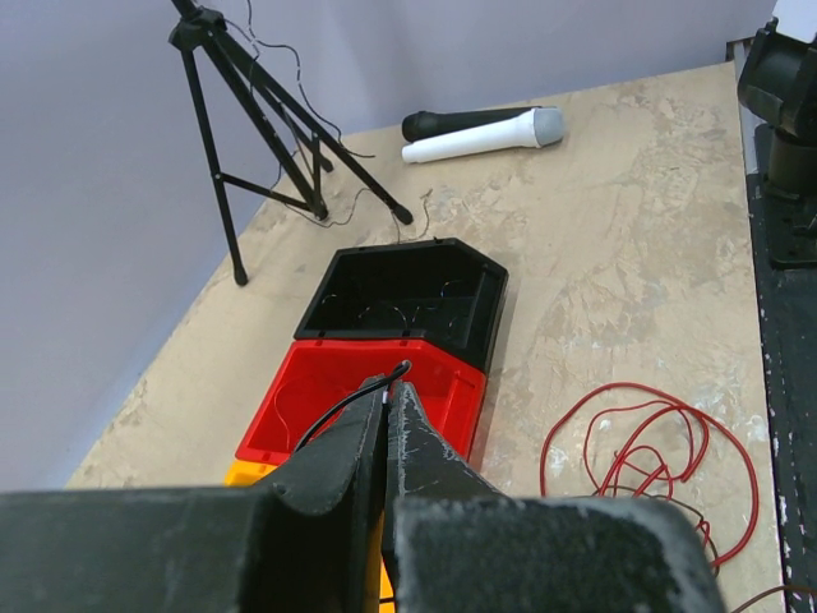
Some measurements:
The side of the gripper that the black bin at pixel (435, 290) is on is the right.
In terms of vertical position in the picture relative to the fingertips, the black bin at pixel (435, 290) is further up.
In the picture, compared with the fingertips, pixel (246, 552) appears lower.
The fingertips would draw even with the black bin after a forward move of 291 mm.
